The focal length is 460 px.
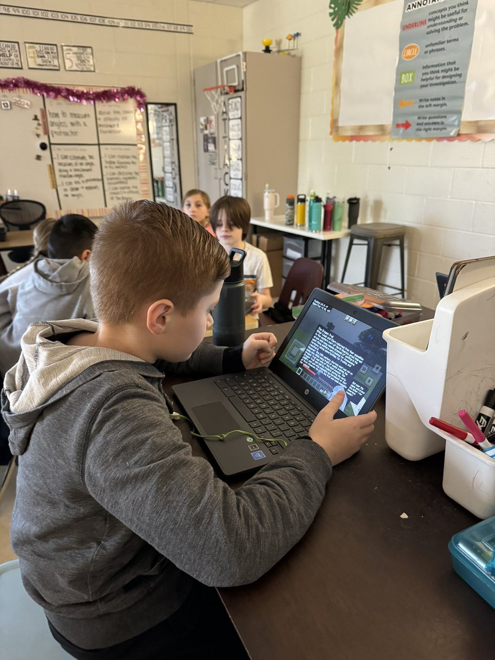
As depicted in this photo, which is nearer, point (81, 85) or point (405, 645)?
point (405, 645)

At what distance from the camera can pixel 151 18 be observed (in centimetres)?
415

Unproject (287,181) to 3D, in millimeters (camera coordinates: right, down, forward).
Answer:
(362, -1329, 4090)

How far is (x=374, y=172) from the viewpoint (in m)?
3.28

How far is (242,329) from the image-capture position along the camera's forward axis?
3.93 ft

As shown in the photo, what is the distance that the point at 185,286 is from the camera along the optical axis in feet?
2.34

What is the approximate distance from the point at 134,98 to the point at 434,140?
2834 millimetres

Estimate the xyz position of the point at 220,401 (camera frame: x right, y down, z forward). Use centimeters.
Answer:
(-6, 15, 95)

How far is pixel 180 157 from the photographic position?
4633mm

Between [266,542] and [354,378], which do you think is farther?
[354,378]

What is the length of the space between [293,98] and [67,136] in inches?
81.0

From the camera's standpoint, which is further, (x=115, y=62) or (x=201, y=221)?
(x=115, y=62)

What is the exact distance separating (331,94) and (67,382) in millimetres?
3562

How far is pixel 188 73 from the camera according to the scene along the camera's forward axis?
14.7ft

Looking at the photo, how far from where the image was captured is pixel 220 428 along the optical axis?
85 cm

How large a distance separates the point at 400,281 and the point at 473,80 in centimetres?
127

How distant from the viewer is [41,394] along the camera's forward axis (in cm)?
63

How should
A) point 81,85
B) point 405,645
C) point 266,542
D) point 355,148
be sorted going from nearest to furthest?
point 405,645, point 266,542, point 355,148, point 81,85

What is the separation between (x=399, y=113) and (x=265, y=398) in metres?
2.73

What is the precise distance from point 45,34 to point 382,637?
474 centimetres

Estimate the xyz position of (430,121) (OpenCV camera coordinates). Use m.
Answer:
(1.12, -1.27, 2.78)

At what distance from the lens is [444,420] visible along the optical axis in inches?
27.0

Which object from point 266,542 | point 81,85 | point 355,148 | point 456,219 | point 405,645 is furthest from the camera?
point 81,85
